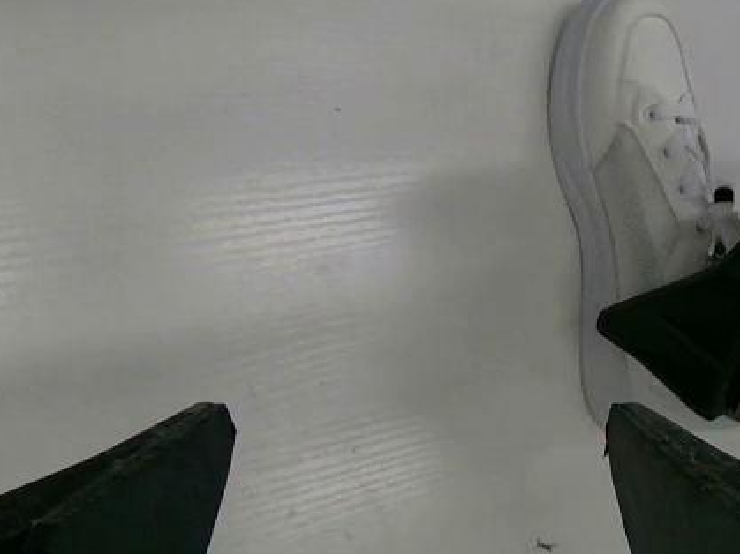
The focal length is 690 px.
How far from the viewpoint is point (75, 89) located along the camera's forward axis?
275 mm

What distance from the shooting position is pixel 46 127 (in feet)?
0.89

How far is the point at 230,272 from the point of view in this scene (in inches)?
11.58

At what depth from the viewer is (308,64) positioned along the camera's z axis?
1.037 ft

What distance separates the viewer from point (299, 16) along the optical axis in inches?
12.42

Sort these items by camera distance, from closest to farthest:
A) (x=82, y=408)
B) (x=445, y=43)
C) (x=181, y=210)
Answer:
(x=82, y=408) < (x=181, y=210) < (x=445, y=43)

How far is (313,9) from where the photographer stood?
31.9 cm

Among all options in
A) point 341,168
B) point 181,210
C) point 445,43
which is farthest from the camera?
point 445,43

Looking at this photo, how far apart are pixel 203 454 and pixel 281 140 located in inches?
7.68

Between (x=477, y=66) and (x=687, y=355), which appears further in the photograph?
(x=477, y=66)

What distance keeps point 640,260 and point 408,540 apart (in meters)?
0.18

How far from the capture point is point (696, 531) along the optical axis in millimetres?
92

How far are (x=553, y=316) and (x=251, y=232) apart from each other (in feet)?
0.55

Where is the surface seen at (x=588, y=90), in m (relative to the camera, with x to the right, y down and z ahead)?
(0.115, -0.098, 0.361)

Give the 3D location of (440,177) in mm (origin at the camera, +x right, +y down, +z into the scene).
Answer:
(35, -48, 342)

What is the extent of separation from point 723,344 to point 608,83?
0.16 meters

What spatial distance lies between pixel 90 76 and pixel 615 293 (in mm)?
260

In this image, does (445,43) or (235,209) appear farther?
(445,43)

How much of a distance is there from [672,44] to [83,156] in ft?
0.98

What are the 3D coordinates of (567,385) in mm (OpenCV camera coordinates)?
(108, 59, 367)

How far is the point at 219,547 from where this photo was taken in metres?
0.28

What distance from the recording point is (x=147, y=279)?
28.0cm
